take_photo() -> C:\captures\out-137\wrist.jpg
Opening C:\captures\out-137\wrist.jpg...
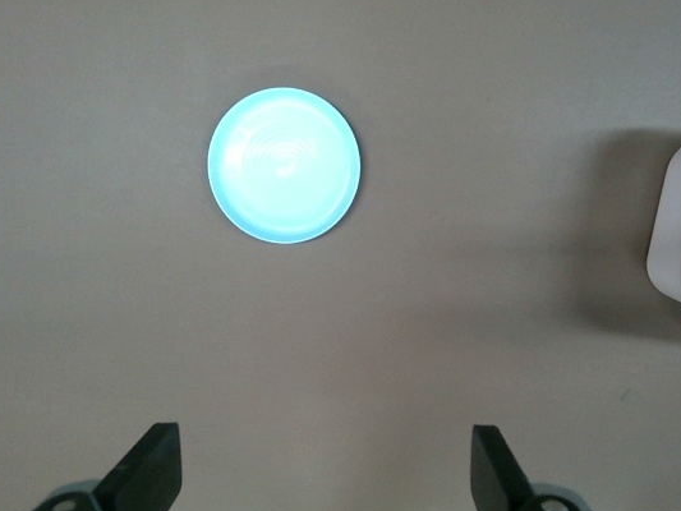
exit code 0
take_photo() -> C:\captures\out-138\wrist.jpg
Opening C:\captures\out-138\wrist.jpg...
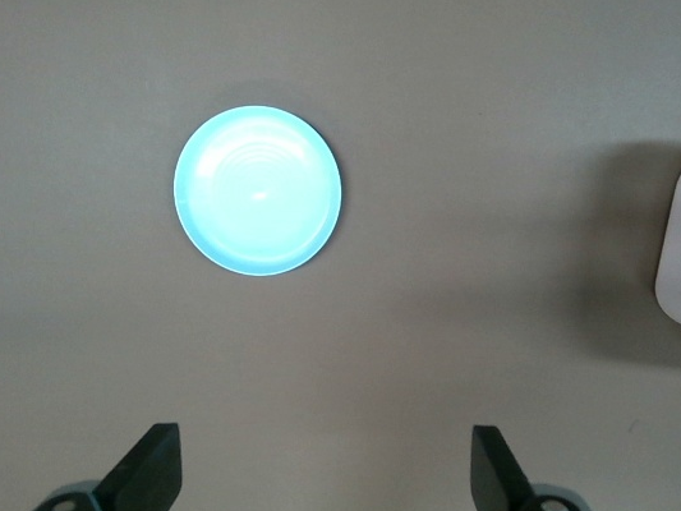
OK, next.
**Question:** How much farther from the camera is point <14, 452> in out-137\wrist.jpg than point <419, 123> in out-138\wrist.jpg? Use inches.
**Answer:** 6.2 in

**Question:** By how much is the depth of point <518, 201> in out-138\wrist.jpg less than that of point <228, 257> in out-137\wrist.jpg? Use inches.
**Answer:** 3.5 in

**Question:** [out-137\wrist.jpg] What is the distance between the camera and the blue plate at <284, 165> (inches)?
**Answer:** about 24.1 in

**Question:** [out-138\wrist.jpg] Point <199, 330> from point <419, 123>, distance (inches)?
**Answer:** about 13.8 in

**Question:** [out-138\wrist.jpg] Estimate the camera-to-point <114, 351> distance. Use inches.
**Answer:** about 23.9 in

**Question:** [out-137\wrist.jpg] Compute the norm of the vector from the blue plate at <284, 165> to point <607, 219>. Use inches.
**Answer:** about 16.0 in

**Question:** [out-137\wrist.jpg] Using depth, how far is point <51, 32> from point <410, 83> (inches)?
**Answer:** about 17.4 in

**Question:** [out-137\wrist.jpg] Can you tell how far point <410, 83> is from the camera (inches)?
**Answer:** about 23.5 in

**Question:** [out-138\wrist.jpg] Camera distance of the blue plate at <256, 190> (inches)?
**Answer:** about 22.0 in

